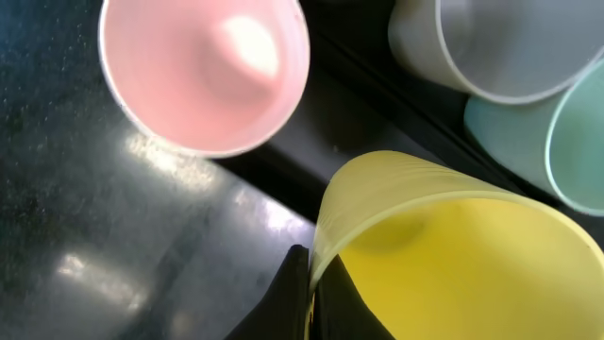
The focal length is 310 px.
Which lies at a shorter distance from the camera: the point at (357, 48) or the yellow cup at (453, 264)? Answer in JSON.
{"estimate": "yellow cup at (453, 264)"}
